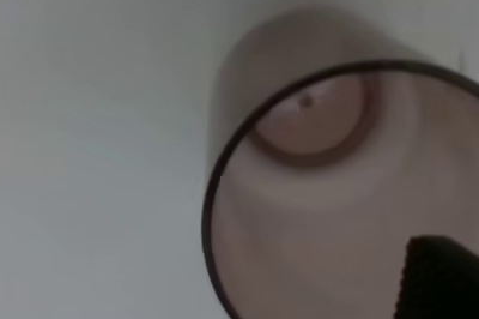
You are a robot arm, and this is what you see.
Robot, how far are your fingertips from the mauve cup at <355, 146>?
14.7 centimeters
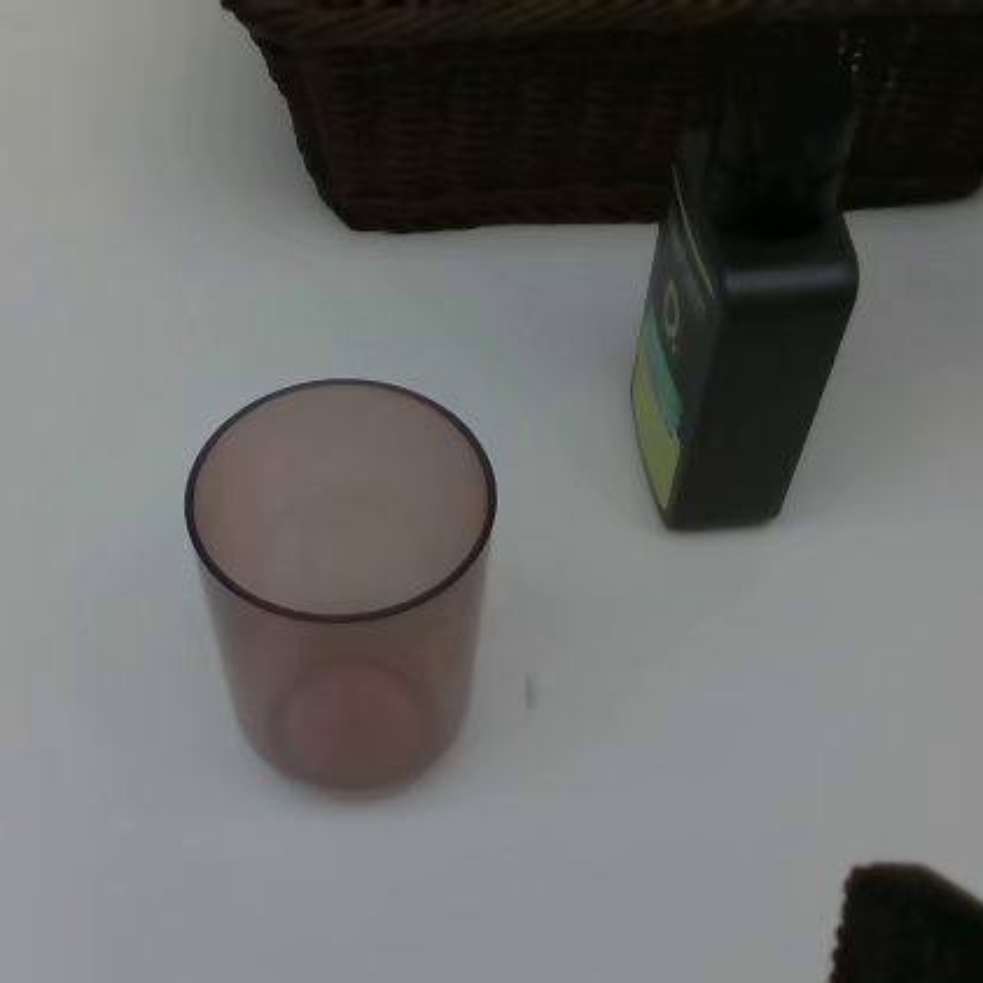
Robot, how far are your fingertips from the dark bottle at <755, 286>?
27.2 centimeters
